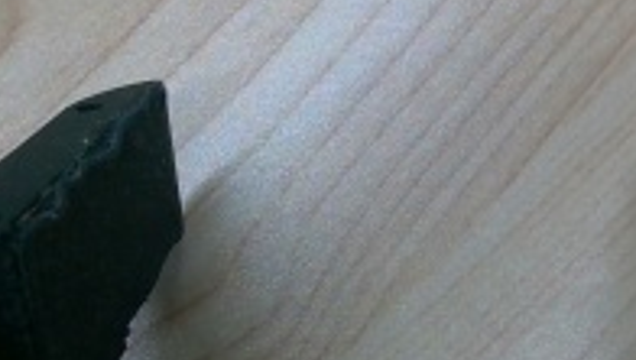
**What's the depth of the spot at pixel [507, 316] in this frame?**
96 mm

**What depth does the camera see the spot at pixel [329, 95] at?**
111 mm

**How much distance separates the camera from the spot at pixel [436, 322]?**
97 mm

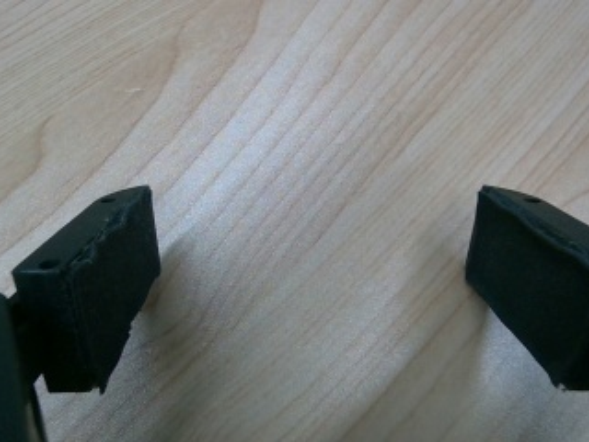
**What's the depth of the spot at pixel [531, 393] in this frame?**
92 mm

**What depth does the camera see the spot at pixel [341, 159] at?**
117 mm

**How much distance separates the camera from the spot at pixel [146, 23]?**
138 mm

